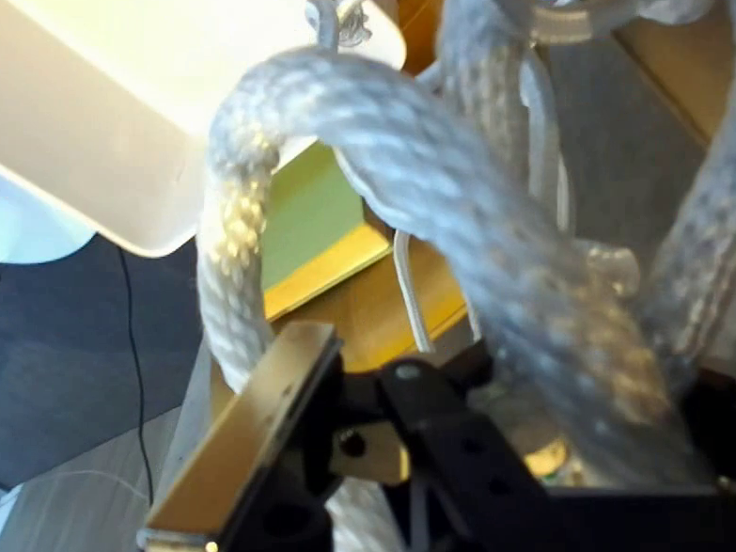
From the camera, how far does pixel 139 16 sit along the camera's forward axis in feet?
1.887

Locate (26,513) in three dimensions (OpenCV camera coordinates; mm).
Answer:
(-1217, 853, 2579)

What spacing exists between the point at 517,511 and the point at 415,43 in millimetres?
494

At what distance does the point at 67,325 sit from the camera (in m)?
1.986

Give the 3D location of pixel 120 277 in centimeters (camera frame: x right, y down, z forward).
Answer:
(-63.4, 0.4, 182.9)

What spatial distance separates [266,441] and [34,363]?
224.5 cm

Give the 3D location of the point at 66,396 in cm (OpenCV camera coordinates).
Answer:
(-93.9, 37.6, 223.5)

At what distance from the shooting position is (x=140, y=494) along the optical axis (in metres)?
2.131

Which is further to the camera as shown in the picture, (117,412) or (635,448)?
(117,412)

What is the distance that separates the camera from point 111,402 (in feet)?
7.350

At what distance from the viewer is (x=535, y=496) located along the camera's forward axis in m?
0.087

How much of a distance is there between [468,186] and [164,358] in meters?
2.031

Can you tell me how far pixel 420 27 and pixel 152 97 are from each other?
257 mm

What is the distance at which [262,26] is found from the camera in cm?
57.6

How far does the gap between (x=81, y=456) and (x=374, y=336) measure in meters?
2.341

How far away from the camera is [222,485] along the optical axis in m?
0.097

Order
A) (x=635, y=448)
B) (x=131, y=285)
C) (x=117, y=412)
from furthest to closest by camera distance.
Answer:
(x=117, y=412)
(x=131, y=285)
(x=635, y=448)

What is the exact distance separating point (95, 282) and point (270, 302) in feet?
4.872

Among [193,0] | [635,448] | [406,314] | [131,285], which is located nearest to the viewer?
[635,448]

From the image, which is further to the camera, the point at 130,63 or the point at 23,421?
the point at 23,421

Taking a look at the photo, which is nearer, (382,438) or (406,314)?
(382,438)

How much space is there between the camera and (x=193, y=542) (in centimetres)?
8.7

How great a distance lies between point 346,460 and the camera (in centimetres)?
12.6
